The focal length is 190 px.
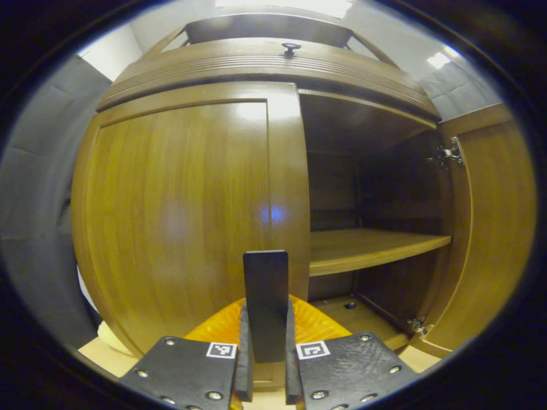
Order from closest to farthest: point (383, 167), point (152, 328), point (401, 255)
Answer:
point (152, 328)
point (401, 255)
point (383, 167)

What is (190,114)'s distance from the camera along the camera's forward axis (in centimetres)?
15.7

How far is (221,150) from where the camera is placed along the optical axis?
0.524 ft

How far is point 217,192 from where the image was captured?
6.21 inches

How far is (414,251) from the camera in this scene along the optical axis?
0.20 metres

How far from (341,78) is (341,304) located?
658 millimetres

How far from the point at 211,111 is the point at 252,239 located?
0.15m

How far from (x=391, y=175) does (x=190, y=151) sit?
466 millimetres

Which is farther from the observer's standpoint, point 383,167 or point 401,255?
point 383,167

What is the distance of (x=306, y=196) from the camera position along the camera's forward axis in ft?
0.53

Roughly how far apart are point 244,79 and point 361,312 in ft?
2.19

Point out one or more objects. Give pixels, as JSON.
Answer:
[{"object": "flat dark vertical handle", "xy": [265, 285]}, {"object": "brown wooden double-door shoe cabinet", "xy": [253, 62]}, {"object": "horizontal wooden shelf", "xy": [367, 247]}]

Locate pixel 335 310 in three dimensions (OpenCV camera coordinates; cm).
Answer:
(20.1, 37.1, 46.0)

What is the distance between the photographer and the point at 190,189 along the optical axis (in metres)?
0.15

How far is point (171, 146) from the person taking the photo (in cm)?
15.4

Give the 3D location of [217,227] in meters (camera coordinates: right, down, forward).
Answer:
(-0.050, 0.023, 0.156)

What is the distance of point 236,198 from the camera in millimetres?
159

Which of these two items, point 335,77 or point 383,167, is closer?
point 335,77
